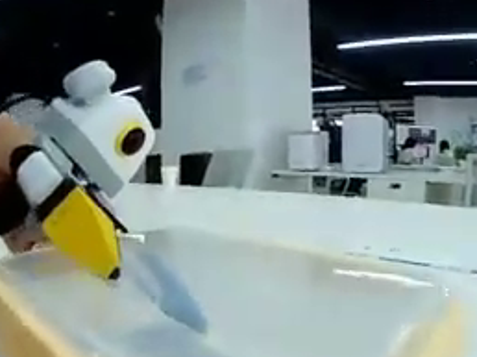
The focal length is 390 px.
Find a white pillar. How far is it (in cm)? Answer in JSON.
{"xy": [235, 26], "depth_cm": 299.9}
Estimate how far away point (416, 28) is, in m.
4.142
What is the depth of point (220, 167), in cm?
205.4
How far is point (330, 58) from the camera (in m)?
5.059
